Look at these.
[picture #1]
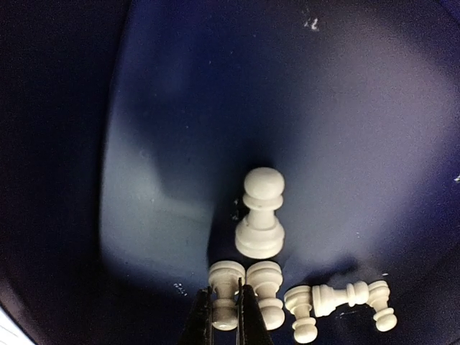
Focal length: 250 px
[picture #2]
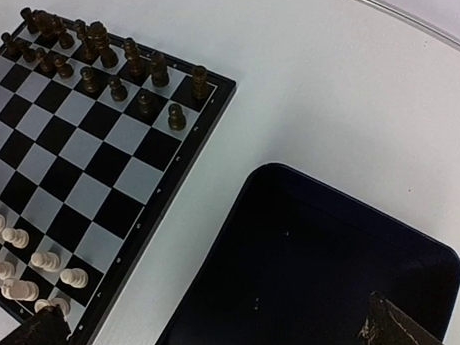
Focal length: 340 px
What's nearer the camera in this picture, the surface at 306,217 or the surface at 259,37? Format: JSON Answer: {"answer": "surface at 306,217"}
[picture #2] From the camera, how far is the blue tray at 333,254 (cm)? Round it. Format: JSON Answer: {"answer_cm": 27}
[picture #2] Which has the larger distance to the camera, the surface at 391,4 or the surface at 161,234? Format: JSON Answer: {"answer": "surface at 391,4"}
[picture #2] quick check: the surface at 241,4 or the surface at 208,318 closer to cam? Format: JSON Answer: {"answer": "surface at 208,318"}
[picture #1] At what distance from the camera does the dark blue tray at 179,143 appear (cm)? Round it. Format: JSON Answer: {"answer_cm": 7}
